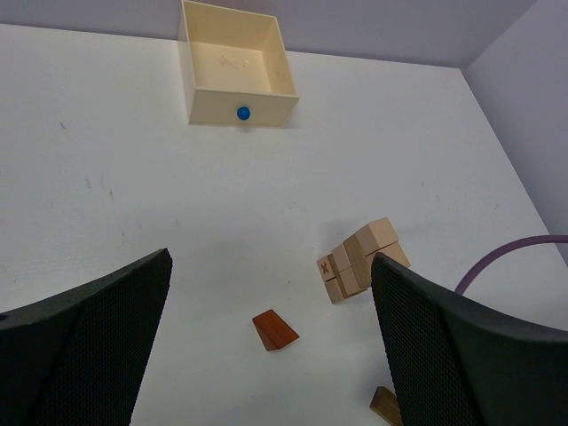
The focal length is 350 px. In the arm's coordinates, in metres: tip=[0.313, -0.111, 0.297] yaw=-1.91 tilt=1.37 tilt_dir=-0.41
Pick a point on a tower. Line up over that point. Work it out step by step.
Tower: pixel (363, 257)
Going straight down, the gripper lands at: (189, 340)
Gap right in the image ≈ 0.170 m
Gap up in the image ≈ 0.087 m
Image right, in the arm's axes = (cos(yaw), sin(yaw)) = (cos(-1.91), sin(-1.91)) = (-0.333, -0.943)
Image up, in the arm's axes = (-sin(yaw), cos(yaw)) = (0.943, -0.333)
Move = gap right × image right + gap up × image up = 0.170 × (-0.333, -0.943) + 0.087 × (0.943, -0.333) = (0.025, -0.189) m
Target = tip + move = (0.313, -0.111) + (0.025, -0.189) = (0.338, -0.300) m
Distance to move = √(0.025² + (-0.189)²) = 0.191 m
Lined up already (within 0.02 m)? 0.191 ≥ 0.02, so no
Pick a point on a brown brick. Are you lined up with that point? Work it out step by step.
Brown brick: pixel (386, 406)
Going straight down, the gripper lands at: (189, 340)
Gap right in the image ≈ 0.245 m
Gap up in the image ≈ -0.065 m
Image right, in the arm's axes = (cos(yaw), sin(yaw)) = (cos(-1.91), sin(-1.91)) = (-0.333, -0.943)
Image up, in the arm's axes = (-sin(yaw), cos(yaw)) = (0.943, -0.333)
Move = gap right × image right + gap up × image up = 0.245 × (-0.333, -0.943) + (-0.065) × (0.943, -0.333) = (-0.143, -0.209) m
Target = tip + move = (0.313, -0.111) + (-0.143, -0.209) = (0.170, -0.320) m
Distance to move = √((-0.143)² + (-0.209)²) = 0.253 m
Lined up (within 0.02 m)? 0.253 ≥ 0.02, so no
